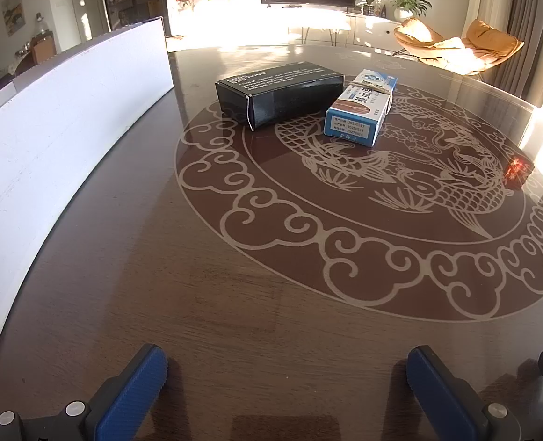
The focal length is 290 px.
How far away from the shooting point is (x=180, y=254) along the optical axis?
17.0cm

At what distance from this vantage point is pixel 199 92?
0.35 metres

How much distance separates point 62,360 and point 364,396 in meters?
0.17

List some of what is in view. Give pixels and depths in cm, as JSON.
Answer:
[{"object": "table", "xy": [245, 315], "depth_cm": 14.1}, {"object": "black box", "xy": [280, 93], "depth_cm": 25.2}, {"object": "blue box", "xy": [359, 110], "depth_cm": 24.1}]

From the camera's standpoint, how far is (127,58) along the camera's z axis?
260mm

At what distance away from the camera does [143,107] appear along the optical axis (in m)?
0.32

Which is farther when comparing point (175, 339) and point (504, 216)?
point (504, 216)

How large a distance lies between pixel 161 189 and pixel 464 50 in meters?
1.87

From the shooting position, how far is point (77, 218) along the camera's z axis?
20.2 centimetres

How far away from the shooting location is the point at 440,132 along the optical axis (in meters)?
0.27

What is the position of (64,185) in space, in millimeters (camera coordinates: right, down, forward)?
(-182, -39, 209)

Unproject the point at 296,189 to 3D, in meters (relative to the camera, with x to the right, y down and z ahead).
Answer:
(0.017, -0.022, 0.205)

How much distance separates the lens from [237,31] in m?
2.54

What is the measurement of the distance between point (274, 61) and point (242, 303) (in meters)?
0.41

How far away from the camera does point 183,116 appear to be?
0.30 metres

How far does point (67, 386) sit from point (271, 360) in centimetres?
11.9

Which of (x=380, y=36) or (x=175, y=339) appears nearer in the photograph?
(x=175, y=339)

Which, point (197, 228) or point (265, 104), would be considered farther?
point (265, 104)
